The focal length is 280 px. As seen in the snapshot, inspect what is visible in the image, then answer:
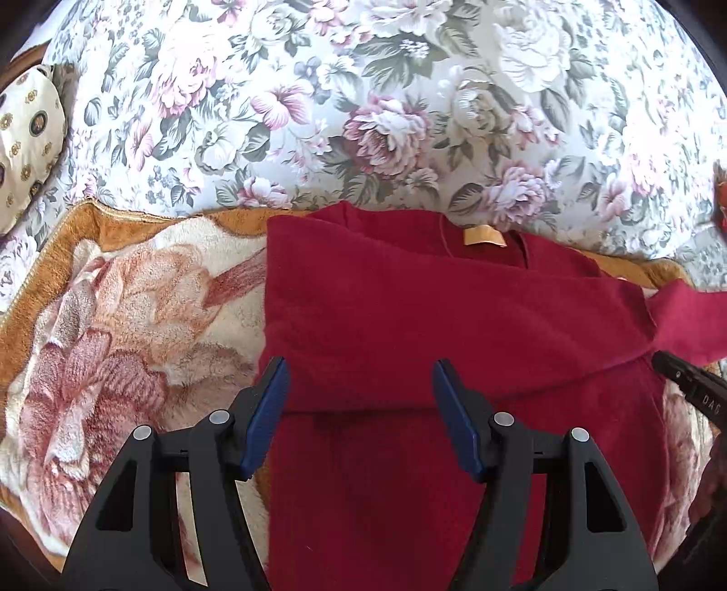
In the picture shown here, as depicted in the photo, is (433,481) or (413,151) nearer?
(433,481)

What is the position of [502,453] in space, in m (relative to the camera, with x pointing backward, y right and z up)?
(-0.061, 0.039, -0.043)

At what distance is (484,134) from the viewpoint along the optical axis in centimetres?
22.4

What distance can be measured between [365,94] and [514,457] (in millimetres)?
284

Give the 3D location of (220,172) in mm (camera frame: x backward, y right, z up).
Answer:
(-262, -155, 139)

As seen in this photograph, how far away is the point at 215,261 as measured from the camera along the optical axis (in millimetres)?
243

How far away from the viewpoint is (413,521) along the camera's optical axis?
11.3 centimetres

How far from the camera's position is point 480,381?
0.169 metres

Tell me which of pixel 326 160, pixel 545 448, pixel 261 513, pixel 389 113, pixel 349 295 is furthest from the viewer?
pixel 326 160

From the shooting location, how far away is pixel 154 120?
21.8cm

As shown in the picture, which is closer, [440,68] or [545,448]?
[545,448]

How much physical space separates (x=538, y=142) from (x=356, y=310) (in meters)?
0.260

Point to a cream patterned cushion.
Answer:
(27, 136)

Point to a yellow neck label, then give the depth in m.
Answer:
[484,237], 0.257 m

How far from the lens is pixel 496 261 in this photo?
0.250 m

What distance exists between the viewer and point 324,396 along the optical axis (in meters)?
0.150

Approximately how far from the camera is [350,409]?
149 millimetres

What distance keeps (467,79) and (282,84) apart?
0.183 meters

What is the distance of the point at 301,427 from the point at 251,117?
0.280 m
